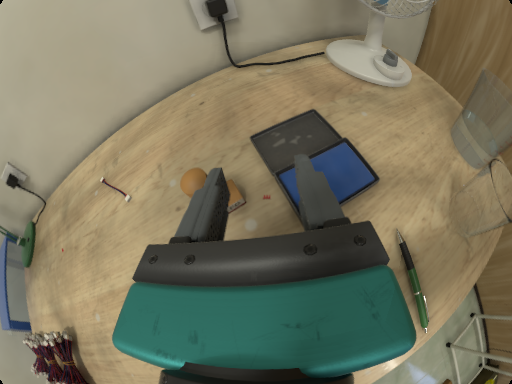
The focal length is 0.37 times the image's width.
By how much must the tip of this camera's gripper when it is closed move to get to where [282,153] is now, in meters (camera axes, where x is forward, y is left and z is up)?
(0.090, -0.031, 0.037)

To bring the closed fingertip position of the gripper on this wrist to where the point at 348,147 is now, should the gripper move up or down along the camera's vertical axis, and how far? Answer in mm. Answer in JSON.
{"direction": "up", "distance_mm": 43}

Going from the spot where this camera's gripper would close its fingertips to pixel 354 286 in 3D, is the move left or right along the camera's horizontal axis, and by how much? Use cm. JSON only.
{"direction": "right", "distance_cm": 2.4}

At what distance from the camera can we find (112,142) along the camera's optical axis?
1.132 ft

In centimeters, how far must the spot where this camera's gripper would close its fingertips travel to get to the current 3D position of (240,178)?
9.3

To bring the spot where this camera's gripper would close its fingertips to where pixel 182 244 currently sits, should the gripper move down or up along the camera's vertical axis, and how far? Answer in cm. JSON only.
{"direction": "down", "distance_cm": 3.4}

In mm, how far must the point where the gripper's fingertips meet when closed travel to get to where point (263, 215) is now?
76

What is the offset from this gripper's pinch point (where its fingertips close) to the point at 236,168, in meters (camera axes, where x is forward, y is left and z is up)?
(0.097, 0.029, 0.018)

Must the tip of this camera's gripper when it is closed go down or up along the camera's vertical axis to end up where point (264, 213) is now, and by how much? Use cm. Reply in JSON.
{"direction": "down", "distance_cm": 3.7}

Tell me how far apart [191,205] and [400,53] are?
97.4cm

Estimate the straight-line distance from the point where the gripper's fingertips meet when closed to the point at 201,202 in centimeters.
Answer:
5.8

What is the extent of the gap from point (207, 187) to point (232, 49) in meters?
0.387

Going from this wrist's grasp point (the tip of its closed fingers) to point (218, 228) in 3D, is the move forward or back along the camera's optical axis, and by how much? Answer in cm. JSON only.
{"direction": "back", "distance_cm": 3.3}

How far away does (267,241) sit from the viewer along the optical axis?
66 millimetres

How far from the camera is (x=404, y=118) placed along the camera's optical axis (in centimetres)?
23.8

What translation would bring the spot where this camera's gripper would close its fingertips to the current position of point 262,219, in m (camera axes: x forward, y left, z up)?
(0.063, -0.004, -0.044)

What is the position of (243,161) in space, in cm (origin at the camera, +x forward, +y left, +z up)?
(25.2, 1.7, 4.1)

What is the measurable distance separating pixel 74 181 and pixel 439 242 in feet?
2.376

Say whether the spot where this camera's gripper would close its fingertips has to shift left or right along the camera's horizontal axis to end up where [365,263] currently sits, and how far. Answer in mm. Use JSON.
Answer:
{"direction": "right", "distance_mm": 30}

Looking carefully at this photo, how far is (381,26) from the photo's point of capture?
0.216 meters
